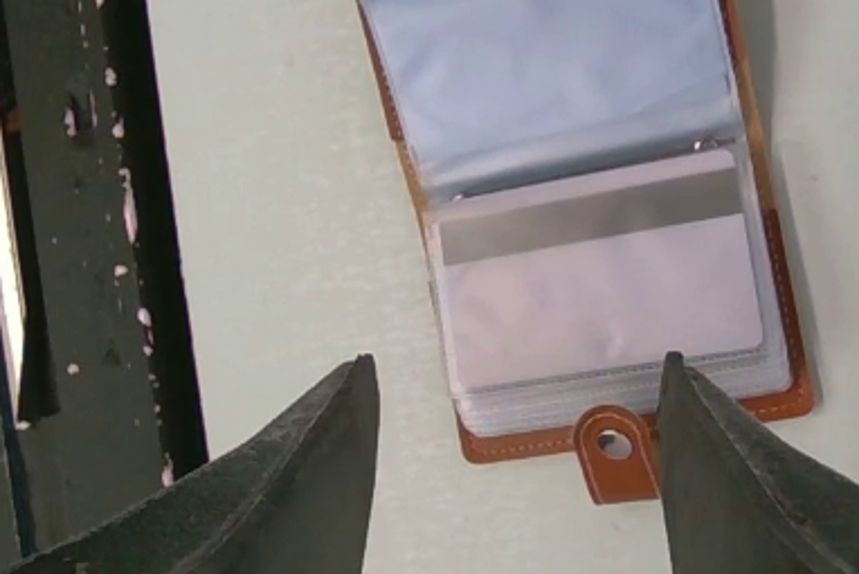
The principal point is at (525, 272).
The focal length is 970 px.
How is the white credit card positioned relative to the camera? Give its x, y, z in centimeters, where the axes are x right, y down, z forward.
[1.8, -0.2, 26.8]

